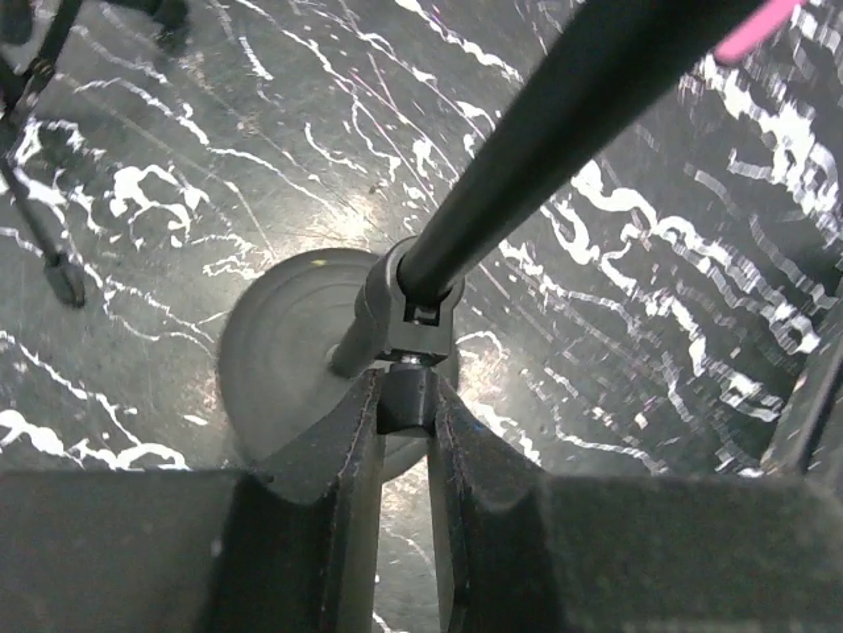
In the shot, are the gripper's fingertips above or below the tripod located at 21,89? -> below
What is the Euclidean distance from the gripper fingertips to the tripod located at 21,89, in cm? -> 21.3 cm
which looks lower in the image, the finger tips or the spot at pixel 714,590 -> the spot at pixel 714,590
